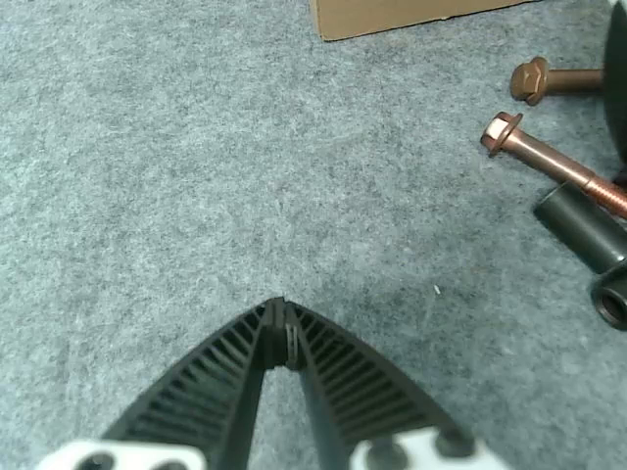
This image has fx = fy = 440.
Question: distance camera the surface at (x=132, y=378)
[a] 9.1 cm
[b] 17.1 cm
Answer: b

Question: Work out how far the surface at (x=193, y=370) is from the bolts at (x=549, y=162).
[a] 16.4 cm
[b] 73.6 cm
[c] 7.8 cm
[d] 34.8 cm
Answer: a

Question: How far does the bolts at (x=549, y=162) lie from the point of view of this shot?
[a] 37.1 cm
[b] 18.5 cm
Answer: b

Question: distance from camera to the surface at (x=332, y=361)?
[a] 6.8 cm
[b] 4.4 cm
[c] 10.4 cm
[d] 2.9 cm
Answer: c

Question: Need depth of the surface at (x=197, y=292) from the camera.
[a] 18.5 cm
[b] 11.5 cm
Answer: a

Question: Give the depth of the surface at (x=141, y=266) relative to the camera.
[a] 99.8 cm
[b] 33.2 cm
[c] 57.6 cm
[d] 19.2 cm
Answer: d

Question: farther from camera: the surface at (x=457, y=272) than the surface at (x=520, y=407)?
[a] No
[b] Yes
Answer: b

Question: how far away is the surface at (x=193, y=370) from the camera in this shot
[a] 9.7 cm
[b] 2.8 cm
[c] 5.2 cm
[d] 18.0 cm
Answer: a

